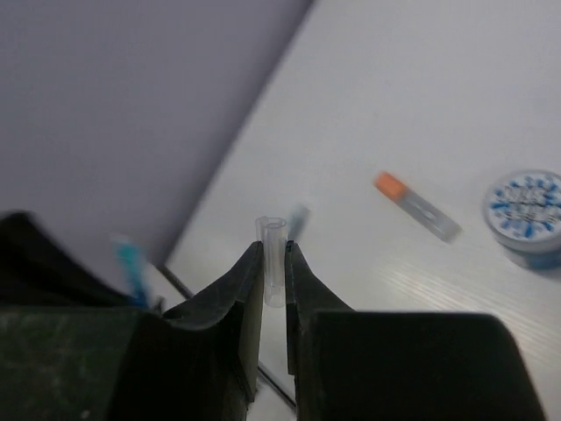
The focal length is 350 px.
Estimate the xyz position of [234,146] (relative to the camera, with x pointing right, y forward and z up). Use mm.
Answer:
(-111, 709, 127)

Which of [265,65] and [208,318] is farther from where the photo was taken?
[265,65]

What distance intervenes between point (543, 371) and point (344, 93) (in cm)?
44.4

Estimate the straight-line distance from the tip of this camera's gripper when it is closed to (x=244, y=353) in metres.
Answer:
0.065

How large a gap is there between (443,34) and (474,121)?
16.6 centimetres

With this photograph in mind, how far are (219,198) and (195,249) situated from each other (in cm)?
10.6

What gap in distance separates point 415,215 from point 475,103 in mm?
156

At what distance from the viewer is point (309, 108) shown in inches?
23.77

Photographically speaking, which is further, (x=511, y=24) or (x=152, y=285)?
(x=152, y=285)

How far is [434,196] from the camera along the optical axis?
39.1 cm

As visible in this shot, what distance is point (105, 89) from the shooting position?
58.0 cm

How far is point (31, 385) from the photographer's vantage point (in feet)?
0.099

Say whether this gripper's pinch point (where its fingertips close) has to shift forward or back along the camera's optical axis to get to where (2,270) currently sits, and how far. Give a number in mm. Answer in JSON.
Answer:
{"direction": "forward", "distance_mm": 45}

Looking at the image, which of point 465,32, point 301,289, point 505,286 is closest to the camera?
point 301,289

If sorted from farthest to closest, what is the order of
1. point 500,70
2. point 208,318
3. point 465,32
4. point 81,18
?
point 81,18, point 465,32, point 500,70, point 208,318

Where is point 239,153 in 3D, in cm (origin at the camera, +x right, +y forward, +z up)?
(-9.6, 68.4, 10.7)

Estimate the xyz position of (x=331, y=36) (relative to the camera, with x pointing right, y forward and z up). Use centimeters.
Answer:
(8.3, 65.3, 32.7)

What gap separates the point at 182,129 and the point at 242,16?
0.875 feet

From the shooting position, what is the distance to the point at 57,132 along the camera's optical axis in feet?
1.808

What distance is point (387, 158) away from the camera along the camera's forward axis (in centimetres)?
45.4

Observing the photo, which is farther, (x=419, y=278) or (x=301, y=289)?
(x=419, y=278)

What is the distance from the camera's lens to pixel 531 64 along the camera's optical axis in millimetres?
383

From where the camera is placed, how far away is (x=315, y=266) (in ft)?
1.497

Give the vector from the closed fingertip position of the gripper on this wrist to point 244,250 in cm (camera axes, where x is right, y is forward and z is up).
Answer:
(-6.5, 40.9, -5.0)

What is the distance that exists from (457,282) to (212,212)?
0.452m

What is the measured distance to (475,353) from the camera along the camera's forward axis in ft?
0.103

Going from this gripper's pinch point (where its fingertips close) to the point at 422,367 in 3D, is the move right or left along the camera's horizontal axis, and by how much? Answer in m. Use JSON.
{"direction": "right", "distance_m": 0.018}
